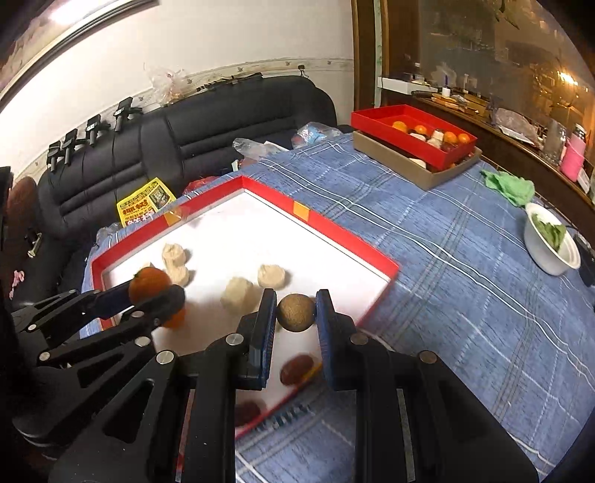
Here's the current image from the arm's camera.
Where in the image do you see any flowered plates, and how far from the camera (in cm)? I can't tell, because I don't see any flowered plates.
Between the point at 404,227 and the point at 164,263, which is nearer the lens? the point at 164,263
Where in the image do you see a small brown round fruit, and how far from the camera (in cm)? 296,311, 11.0 cm
